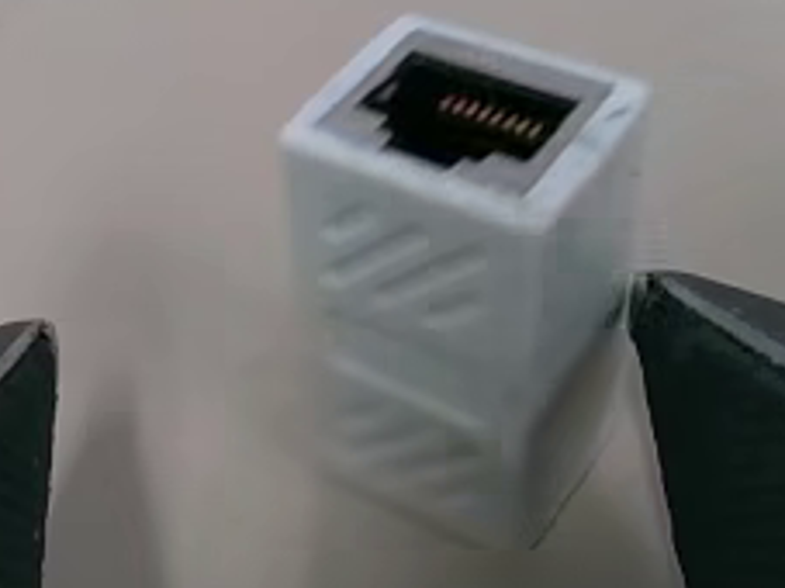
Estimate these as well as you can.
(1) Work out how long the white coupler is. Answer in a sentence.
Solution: I'd guess 3.7cm.
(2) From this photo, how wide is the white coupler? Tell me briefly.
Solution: Around 2.6cm across.
